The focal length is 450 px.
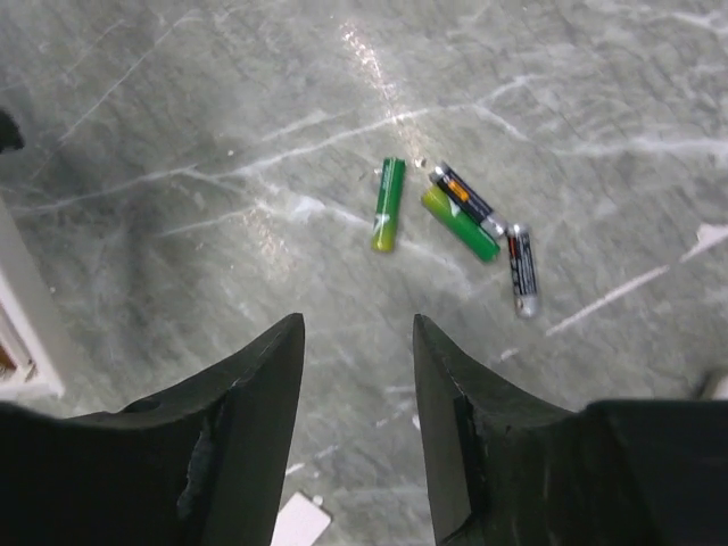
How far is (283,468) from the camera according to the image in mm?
116

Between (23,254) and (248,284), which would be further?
(248,284)

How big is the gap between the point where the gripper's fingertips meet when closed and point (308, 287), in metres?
0.081

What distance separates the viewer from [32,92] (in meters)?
0.233

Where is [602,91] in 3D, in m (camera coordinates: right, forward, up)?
(0.104, 0.202, 0.081)

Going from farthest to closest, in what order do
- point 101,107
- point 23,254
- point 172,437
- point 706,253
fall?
point 101,107 > point 706,253 > point 23,254 > point 172,437

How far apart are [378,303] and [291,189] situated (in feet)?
0.232

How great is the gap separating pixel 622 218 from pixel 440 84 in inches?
4.13

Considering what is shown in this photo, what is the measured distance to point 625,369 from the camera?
0.211 metres

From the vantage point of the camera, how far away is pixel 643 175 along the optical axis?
0.203 meters

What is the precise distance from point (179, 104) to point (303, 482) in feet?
0.675

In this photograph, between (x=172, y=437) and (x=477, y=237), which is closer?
(x=172, y=437)

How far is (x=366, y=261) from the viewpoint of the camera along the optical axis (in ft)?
0.724

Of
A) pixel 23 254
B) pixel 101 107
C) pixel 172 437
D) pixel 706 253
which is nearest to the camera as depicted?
pixel 172 437

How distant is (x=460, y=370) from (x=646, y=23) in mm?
195

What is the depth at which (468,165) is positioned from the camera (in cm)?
21.1

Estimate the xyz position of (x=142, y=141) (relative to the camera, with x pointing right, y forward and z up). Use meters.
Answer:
(-0.118, 0.229, 0.066)

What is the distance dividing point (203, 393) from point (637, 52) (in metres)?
0.225

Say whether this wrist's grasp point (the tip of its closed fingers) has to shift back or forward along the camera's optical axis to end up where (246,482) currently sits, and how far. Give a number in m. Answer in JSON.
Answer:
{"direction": "back", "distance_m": 0.067}

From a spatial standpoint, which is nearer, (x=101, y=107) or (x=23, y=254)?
(x=23, y=254)

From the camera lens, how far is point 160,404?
0.255 ft

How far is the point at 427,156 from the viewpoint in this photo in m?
0.213

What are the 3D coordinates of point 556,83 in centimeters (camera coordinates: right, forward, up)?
(8.4, 20.3, 8.6)

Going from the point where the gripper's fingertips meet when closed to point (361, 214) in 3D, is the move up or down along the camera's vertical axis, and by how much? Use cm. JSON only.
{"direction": "up", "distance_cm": 4.6}

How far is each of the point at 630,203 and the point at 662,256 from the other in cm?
2.9

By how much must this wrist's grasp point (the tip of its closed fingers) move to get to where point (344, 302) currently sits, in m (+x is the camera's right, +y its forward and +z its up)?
(-0.009, 0.075, 0.003)

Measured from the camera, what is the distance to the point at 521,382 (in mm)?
217
